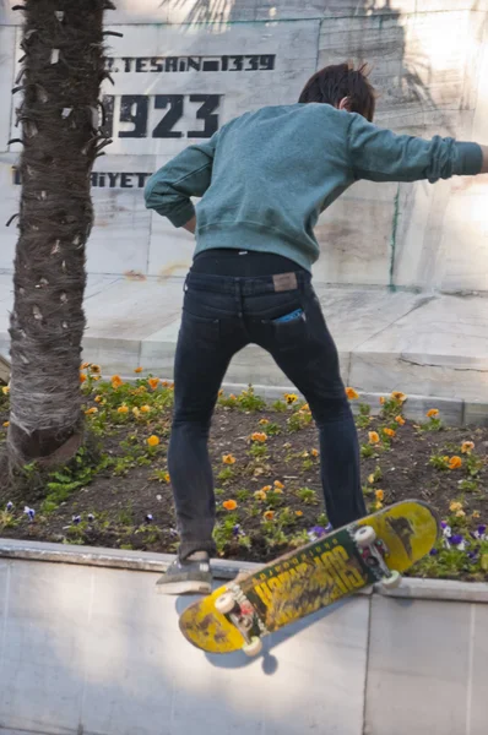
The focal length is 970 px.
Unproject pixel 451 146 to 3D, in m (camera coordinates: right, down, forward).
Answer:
(0.66, -0.71, 3.11)

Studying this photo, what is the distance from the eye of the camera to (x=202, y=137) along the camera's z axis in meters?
9.07

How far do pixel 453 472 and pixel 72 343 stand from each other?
194 cm

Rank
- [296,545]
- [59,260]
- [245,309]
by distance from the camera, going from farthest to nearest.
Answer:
1. [59,260]
2. [296,545]
3. [245,309]

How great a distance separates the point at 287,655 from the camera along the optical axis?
11.0ft

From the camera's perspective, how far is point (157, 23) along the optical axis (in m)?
9.30

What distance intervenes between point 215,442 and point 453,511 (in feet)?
4.92

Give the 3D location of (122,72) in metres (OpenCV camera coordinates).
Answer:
(-1.17, -2.84, 9.35)

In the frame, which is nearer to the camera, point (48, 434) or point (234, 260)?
point (234, 260)

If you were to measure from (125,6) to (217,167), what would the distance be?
672 cm

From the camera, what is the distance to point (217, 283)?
3.21m

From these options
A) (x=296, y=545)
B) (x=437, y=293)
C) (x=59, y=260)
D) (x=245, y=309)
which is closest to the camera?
(x=245, y=309)

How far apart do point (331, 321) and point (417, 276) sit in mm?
1215

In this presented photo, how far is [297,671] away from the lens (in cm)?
334

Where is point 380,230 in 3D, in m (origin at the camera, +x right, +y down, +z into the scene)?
(1.20, -1.20, 8.54)

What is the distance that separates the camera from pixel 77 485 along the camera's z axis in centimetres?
473

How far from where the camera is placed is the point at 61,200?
4.65 m

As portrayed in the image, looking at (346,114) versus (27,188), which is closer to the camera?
(346,114)

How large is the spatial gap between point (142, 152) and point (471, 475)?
5.70 meters

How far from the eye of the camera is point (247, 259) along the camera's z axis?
10.5 feet

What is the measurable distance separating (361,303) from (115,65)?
348 centimetres

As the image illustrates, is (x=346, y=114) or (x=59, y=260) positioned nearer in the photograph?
(x=346, y=114)

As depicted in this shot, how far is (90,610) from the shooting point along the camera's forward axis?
361cm
